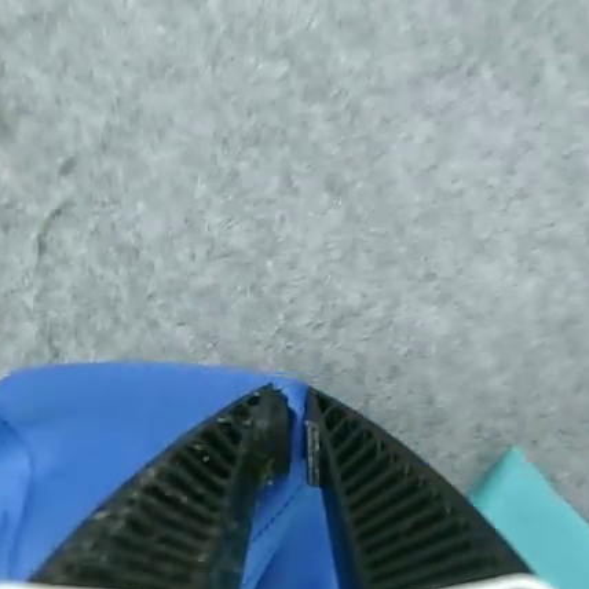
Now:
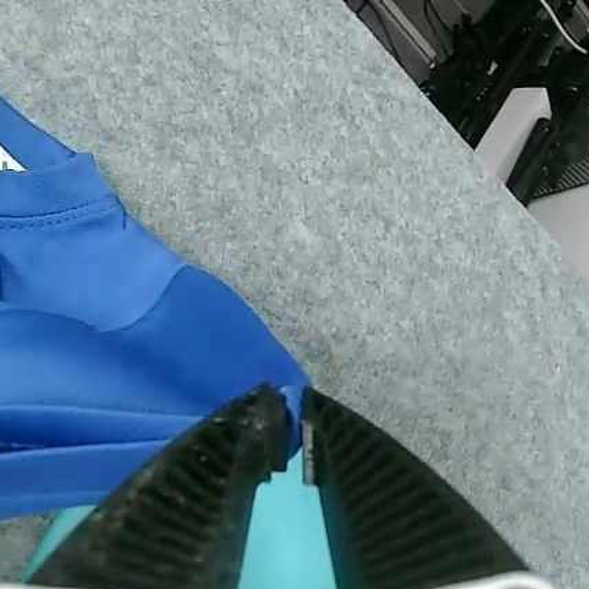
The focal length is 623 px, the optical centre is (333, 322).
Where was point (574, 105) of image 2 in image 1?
out of view
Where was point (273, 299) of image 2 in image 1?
out of view
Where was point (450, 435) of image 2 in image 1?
out of view
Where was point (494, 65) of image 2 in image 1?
out of view
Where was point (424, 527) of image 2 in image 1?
on the gripper
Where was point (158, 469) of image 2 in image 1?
on the gripper
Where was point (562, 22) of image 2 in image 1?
out of view
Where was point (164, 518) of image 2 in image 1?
on the gripper
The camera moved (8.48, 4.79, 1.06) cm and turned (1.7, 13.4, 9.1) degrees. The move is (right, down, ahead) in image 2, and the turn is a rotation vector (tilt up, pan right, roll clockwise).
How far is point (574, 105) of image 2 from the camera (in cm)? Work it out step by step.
Same point in image 1: out of view, so can't triangulate
Estimated depth ≈ 117.2 cm
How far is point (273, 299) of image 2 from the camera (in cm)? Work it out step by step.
Same point in image 1: out of view, so can't triangulate
Estimated depth ≈ 28.7 cm
